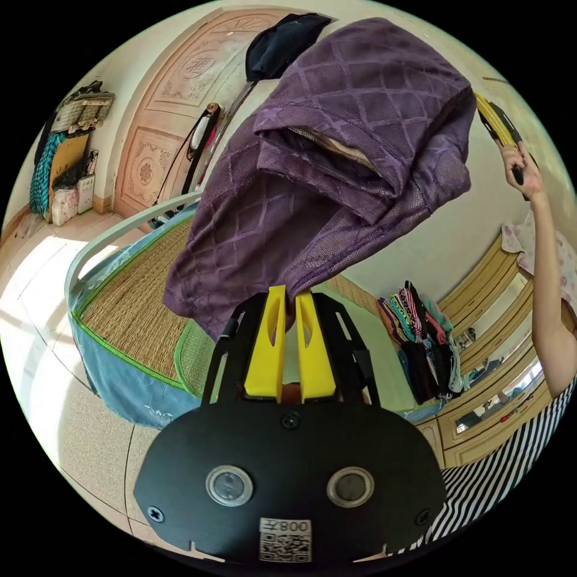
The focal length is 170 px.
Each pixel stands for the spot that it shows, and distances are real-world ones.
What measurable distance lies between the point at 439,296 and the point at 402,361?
4.037 ft

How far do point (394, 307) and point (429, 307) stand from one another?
0.438 m

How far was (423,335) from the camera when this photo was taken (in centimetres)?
108.2

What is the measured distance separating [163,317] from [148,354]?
11.7 cm

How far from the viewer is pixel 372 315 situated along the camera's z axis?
1.214 meters

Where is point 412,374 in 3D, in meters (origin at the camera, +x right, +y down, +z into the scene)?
(0.811, 0.548, 0.888)

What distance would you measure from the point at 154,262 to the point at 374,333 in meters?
1.226

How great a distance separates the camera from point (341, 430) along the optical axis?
4.3cm

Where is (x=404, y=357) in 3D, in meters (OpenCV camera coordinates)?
(0.799, 0.458, 0.992)

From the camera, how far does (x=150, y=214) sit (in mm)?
446

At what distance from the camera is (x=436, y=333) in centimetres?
120.1

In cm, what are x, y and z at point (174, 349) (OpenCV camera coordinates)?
(-29.5, 13.9, 34.5)

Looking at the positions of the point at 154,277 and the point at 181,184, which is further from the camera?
the point at 181,184

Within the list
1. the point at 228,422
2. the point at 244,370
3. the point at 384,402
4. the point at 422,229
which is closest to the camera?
the point at 228,422

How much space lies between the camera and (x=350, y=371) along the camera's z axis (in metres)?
0.067

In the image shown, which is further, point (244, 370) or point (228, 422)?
point (244, 370)

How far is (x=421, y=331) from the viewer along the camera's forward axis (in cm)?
104.6

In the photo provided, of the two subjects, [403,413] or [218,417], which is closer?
[218,417]

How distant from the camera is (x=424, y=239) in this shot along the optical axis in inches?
44.95

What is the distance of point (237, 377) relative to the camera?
0.064 metres

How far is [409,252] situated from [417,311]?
516 mm

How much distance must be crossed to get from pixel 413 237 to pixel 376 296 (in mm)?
644

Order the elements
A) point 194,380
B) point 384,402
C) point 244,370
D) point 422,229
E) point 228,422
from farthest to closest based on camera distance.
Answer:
point 422,229 > point 384,402 > point 194,380 > point 244,370 > point 228,422
